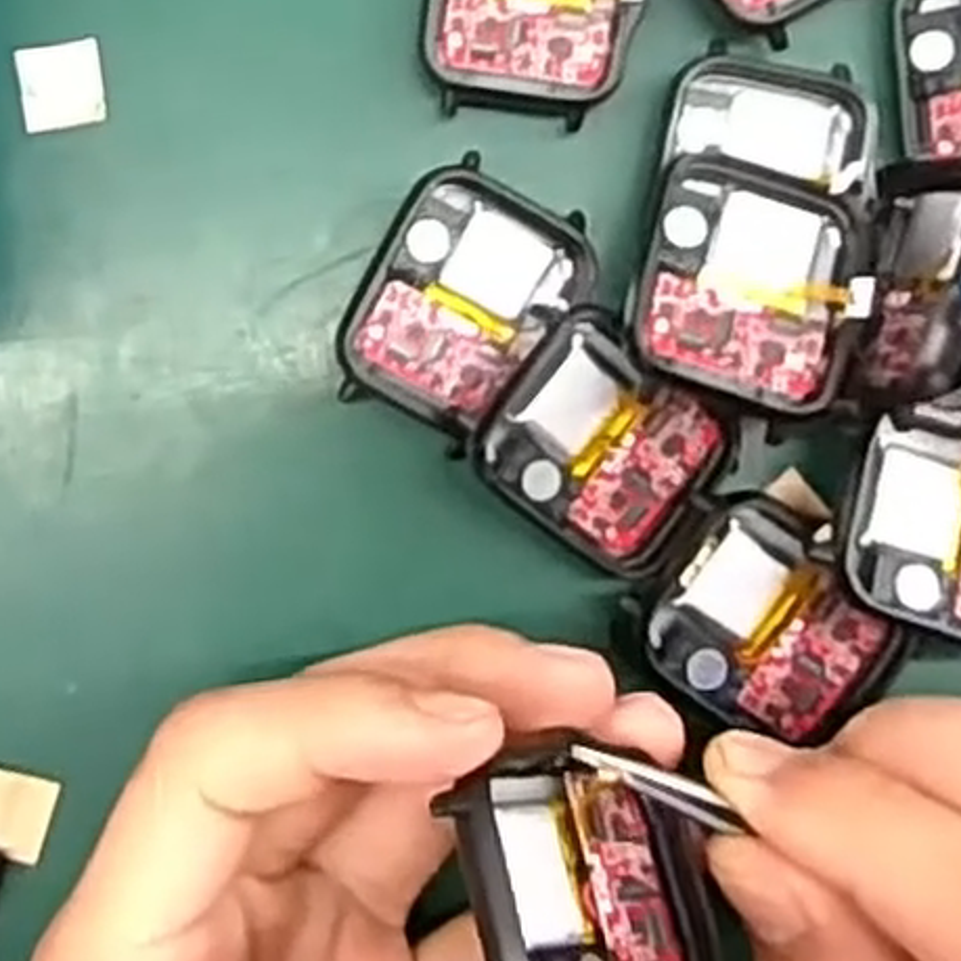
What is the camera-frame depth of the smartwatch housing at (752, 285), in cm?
25.0
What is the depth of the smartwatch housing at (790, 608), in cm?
25.2
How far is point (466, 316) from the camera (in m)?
0.252
